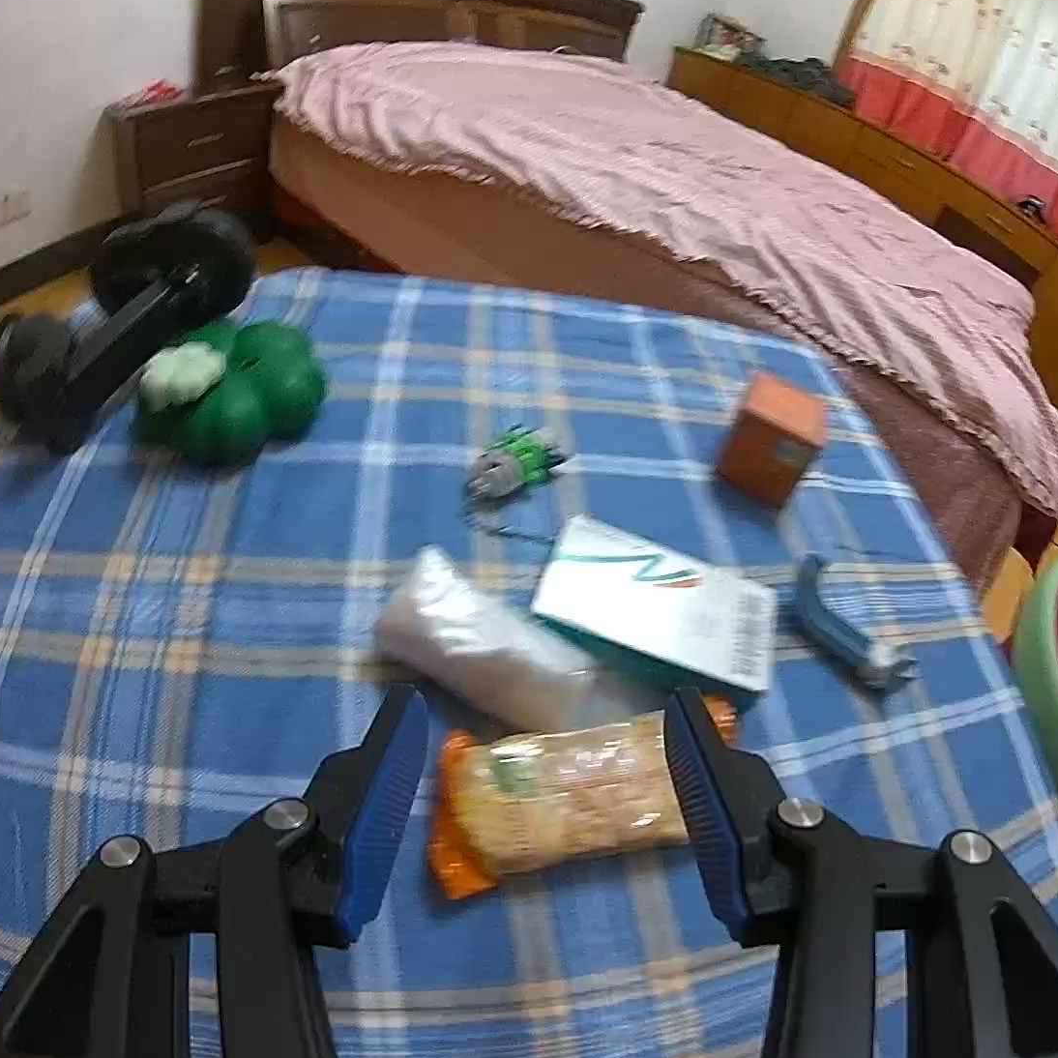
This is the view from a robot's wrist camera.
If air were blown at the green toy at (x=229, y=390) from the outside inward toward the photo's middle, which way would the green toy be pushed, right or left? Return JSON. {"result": "right"}
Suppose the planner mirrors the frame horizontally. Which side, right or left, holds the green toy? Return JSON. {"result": "right"}
